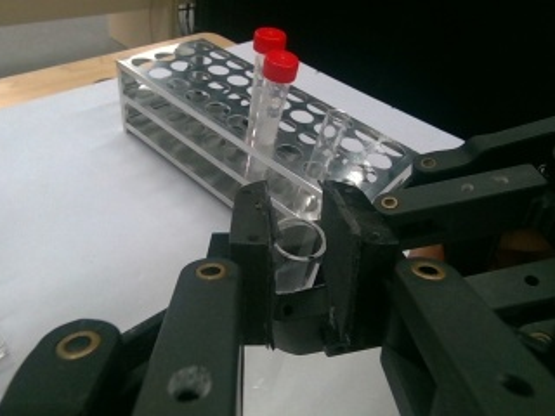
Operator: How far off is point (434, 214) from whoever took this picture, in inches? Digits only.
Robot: 4.8
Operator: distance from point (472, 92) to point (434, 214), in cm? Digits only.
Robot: 94.1
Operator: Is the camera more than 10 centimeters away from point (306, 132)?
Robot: Yes
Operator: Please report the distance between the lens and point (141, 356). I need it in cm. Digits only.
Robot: 6.6
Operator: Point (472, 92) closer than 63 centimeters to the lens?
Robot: No
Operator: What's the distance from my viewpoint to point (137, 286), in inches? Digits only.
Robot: 9.7
